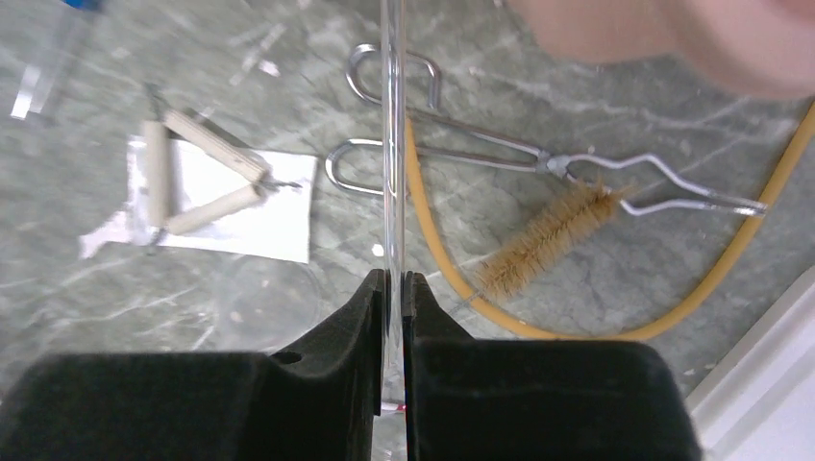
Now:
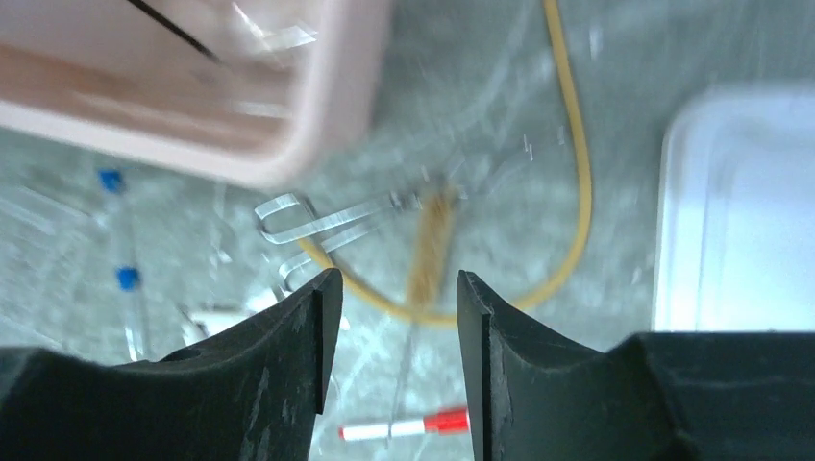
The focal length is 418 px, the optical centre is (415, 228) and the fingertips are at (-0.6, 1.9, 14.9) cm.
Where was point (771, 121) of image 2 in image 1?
out of view
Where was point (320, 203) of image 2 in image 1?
[451, 87]
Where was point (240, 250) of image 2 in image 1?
[301, 74]
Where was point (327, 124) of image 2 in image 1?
out of view
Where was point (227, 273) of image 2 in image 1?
[258, 89]
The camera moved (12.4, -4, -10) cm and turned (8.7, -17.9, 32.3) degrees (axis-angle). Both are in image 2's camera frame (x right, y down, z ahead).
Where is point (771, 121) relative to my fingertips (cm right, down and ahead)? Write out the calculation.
Same point in image 1: out of view, so can't triangulate
Depth by eye ≈ 24.8 cm
Right of the camera ≈ 21.4 cm
Down from the camera ≈ -6.4 cm
Offset = (right, down, depth) − fingertips = (21.4, -6.4, 24.8) − (-0.6, 1.9, 14.9) = (22.0, -8.3, 9.9) cm
Is that point where the fingertips would close? no
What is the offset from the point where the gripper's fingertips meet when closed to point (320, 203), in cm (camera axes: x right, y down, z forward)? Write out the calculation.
Same point in image 1: (451, 87)
Lens distortion: small
Corrected for the turn = (451, 87) rotated by (-8.7, 17.9, -32.3) degrees = (512, 114)
Parallax in x = 512 − 320 = 192 px
Pixels from centre = 512 − 415 = 97 px
Depth = (focal length × move right − pixels from centre × move ahead) ÷ parallax = (418 × 12.4 − 97 × (-10)) ÷ 192 = (5183.2 − (-970)) ÷ 192 = 6153.2 ÷ 192 = 32.0 cm
Right of the camera = (x − centre x) × depth ÷ focal length = (320 − 415) × 32.0 ÷ 418 = -7.3 cm
Down from the camera = (y − centre y) × depth ÷ focal length = (203 − 228) × 32.0 ÷ 418 = -1.9 cm
Offset = (right, down, depth) − fingertips = (-7.3, -1.9, 32.0) − (-0.6, 1.9, 14.9) = (-6.7, -3.8, 17.1) cm
Is that point where the fingertips would close? no
